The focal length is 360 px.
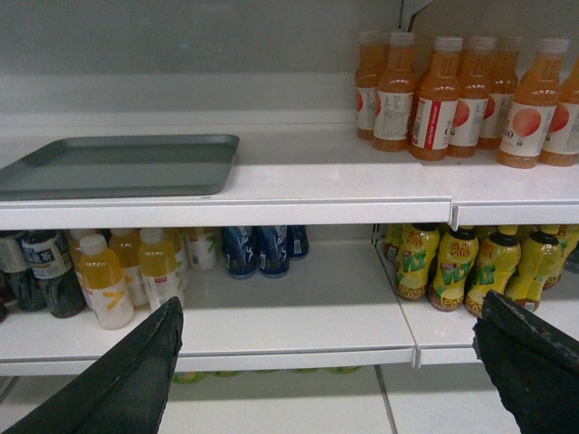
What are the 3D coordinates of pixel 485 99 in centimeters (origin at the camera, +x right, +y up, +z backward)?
(32.0, 21.0, -60.8)

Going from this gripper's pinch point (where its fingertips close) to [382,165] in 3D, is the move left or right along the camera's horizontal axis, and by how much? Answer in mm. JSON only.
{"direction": "right", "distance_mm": 136}

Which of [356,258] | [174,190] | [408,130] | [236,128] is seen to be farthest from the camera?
[356,258]

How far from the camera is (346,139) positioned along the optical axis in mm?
736

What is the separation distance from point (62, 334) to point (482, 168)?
0.813 m

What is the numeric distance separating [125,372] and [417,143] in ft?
2.105

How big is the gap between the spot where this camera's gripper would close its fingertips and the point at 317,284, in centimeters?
70.9

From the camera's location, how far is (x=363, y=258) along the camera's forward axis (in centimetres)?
88.2

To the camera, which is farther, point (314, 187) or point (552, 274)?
point (552, 274)

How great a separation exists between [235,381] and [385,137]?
0.660 m

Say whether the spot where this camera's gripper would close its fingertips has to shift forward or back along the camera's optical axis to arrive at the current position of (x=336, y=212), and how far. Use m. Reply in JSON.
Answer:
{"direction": "forward", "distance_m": 0.391}

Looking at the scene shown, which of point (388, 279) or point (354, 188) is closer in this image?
point (354, 188)

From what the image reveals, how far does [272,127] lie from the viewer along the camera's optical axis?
781 millimetres

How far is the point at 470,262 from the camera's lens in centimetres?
66.4

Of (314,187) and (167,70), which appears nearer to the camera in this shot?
(314,187)

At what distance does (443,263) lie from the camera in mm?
678

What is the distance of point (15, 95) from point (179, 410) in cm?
75.7

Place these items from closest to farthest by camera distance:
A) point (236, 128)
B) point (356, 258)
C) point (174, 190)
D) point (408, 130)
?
point (174, 190), point (408, 130), point (236, 128), point (356, 258)

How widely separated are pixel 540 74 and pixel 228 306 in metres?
0.677

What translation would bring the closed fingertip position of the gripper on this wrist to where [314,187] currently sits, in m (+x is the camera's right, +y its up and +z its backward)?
(0.018, 0.076, -0.432)

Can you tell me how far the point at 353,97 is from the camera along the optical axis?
76.1 cm

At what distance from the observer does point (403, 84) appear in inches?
24.15

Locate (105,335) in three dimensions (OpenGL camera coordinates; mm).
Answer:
(-352, -207, -666)

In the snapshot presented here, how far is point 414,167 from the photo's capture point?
60.7 centimetres

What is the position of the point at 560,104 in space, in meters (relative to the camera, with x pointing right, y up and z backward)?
(0.419, 0.190, -0.570)

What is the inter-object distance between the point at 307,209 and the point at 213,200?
12.8 centimetres

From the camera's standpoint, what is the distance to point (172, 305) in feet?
0.308
